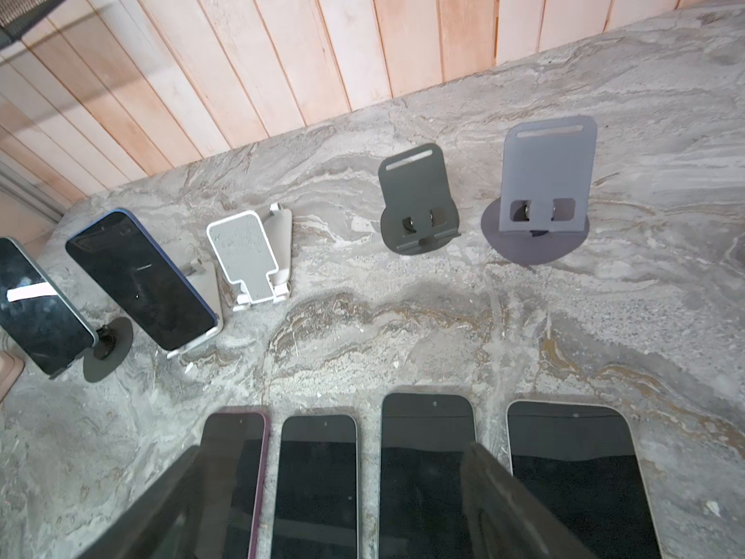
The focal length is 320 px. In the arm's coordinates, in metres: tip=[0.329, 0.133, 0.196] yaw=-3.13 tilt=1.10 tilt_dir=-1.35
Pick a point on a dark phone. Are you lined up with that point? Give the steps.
Dark phone: at (25, 303)
Spot straight below the gripper: (420, 488)
Error right in the picture: about -0.393 m
Error up in the picture: about 0.170 m
Picture right, in the arm's axes = (cos(yaw), sin(yaw)) = (cos(-3.13), sin(-3.13)) = (-1.000, -0.012)
Picture up, in the arm's axes = (-sin(yaw), cos(yaw)) = (0.012, -1.000)
Move = error right * picture right + error up * picture up = -0.393 * (-1.000, -0.012) + 0.170 * (0.012, -1.000) = (0.395, -0.165) m
New position = tip + move = (0.329, 0.133) + (0.395, -0.165) = (0.724, -0.032) m
Distance to move = sqrt(0.395^2 + (-0.165)^2) = 0.428 m
Lined up (within 0.02 m)? 0.428 >= 0.02, so no
